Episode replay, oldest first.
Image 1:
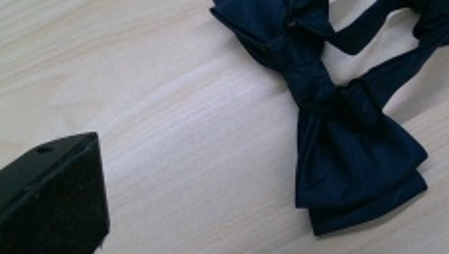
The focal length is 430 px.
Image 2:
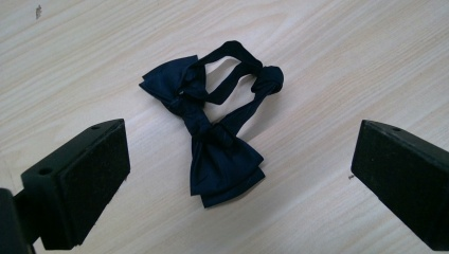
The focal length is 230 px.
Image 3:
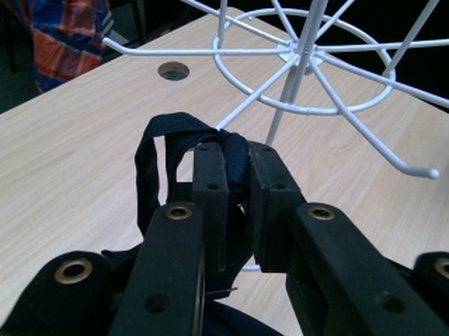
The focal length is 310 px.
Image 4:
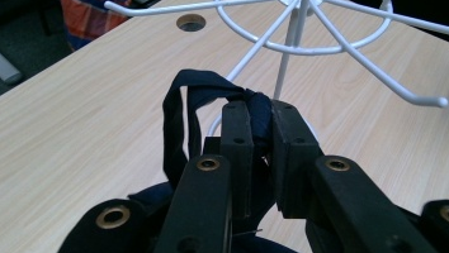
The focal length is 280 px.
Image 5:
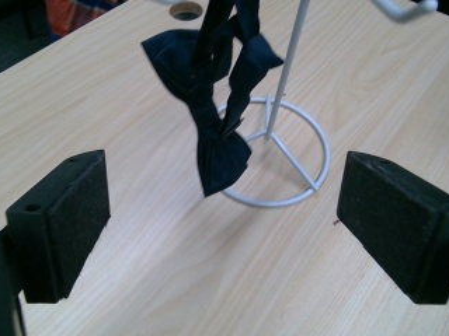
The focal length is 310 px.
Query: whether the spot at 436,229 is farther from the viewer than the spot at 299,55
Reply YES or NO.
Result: NO.
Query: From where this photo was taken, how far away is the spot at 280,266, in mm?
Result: Roughly 265 mm.
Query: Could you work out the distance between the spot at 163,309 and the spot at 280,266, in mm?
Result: Roughly 103 mm.
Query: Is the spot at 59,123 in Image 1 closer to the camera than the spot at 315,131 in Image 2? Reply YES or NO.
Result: NO.
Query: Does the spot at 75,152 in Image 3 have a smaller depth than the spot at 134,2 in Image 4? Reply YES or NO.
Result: YES.
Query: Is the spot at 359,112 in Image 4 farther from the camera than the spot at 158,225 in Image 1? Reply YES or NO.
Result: YES.
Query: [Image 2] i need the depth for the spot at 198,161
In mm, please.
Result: Roughly 157 mm.
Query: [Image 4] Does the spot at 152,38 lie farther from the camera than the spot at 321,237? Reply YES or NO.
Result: YES.
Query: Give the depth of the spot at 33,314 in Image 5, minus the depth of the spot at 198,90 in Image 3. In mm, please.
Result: -224 mm.
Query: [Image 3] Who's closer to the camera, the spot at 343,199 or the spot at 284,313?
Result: The spot at 284,313.
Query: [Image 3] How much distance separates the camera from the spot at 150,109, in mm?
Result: Roughly 416 mm.
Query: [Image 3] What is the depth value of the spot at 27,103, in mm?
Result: Roughly 394 mm.
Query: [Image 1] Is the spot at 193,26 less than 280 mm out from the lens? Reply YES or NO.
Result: YES.
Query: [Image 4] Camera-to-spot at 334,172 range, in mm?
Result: Roughly 71 mm.
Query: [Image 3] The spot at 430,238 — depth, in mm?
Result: Roughly 354 mm.
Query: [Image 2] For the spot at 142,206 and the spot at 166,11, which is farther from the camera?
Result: The spot at 166,11.
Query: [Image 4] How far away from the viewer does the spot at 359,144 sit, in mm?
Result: Roughly 336 mm.
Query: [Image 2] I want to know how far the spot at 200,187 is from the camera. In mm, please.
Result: Roughly 155 mm.
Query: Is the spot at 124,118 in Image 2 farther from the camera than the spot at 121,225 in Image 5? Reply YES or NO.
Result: NO.
